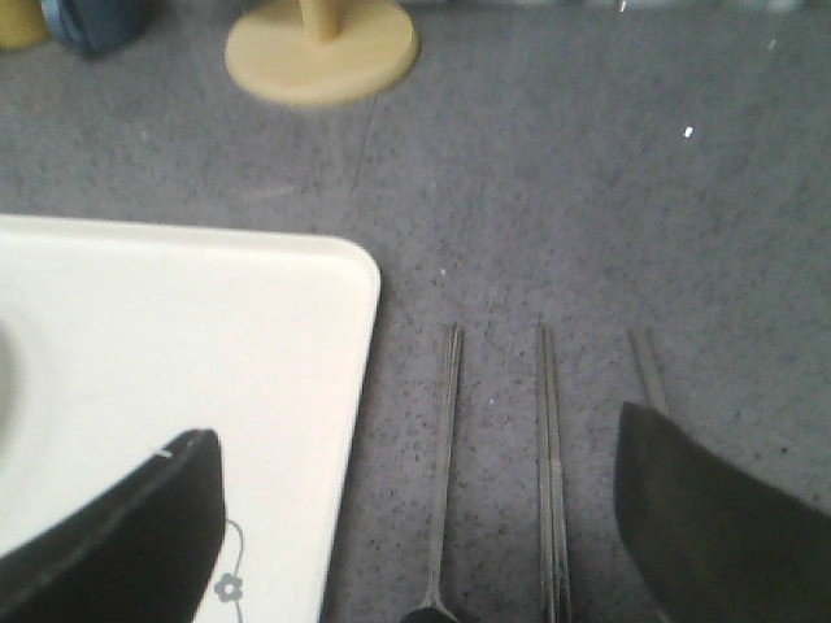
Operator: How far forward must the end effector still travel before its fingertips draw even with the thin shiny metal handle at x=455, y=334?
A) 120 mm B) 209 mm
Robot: B)
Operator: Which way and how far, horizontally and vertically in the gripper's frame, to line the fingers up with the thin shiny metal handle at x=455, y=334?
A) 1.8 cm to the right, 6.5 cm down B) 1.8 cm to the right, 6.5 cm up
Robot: A)
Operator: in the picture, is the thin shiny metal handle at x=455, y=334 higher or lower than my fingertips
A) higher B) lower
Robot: A)
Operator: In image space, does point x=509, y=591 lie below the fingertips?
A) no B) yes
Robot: B)
